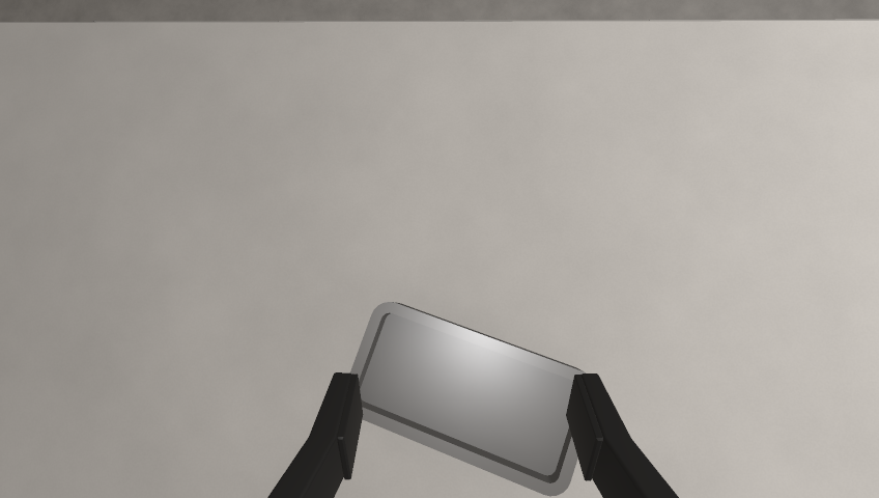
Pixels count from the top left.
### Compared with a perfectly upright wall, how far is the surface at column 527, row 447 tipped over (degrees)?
Around 90°.

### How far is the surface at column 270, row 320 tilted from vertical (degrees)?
Around 90°.

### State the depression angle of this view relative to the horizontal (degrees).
Around 80°.

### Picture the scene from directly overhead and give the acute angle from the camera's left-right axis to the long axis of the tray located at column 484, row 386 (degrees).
Around 20°.

